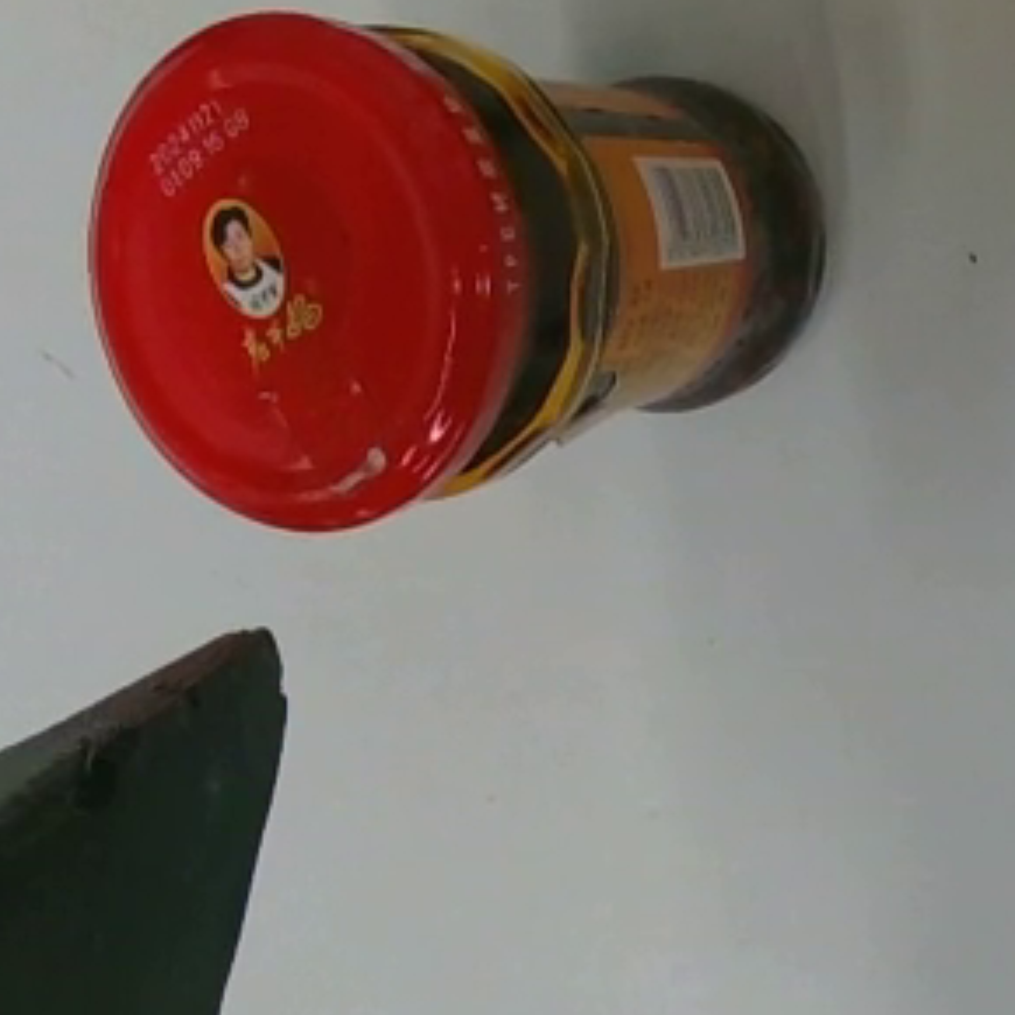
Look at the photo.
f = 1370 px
<question>Determine the physical width of the red-lidded jar. Measure in centimeters. Round it. Return JSON.</question>
<answer>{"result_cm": 6}</answer>
<question>How far back from the lens is the red-lidded jar? Measure in centimeters. Round it. Return JSON.</question>
<answer>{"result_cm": 16}</answer>
